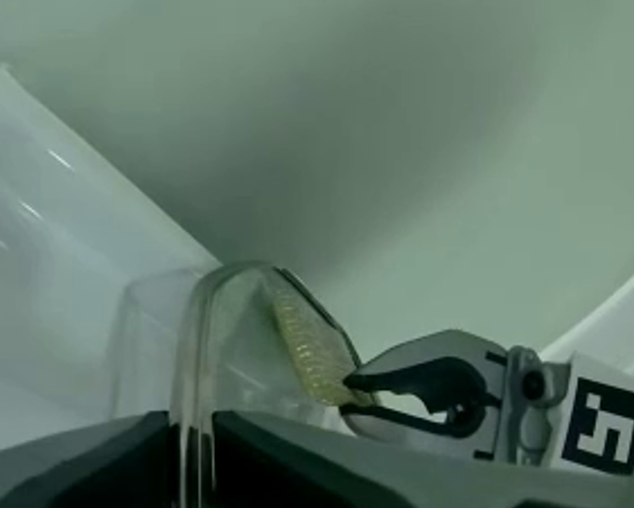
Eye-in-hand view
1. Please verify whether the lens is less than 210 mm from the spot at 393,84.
No
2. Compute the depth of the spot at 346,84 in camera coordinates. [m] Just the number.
0.314
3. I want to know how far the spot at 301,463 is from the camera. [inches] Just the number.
2.8
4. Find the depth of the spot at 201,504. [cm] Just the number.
8.4
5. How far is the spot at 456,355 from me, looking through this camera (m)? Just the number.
0.237
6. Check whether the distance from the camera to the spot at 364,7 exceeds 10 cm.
Yes
